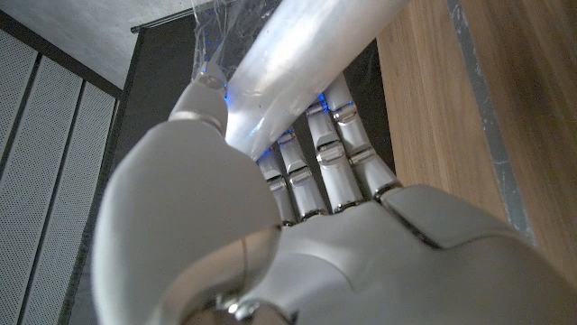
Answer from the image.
Can you see whether the roll at [297, 62] or the spot at [366, 109] is farther from the camera? The spot at [366, 109]
What is the distance between the roll at [297, 62] and the spot at [518, 93], measured point to point? 21.6 cm
Depth to the spot at [493, 166], please. 20.5 cm
Say how far the spot at [464, 13] is from the spot at [47, 56]. 169.9 cm
Has the spot at [508, 80] got more than 10 cm of space between it and the camera? Yes
Need the camera-distance difference: the spot at [145, 41] minus the spot at [464, 13]. 57.5 cm
I'd like to know which is nearer the camera: the spot at [47, 56] or the spot at [518, 93]. The spot at [518, 93]
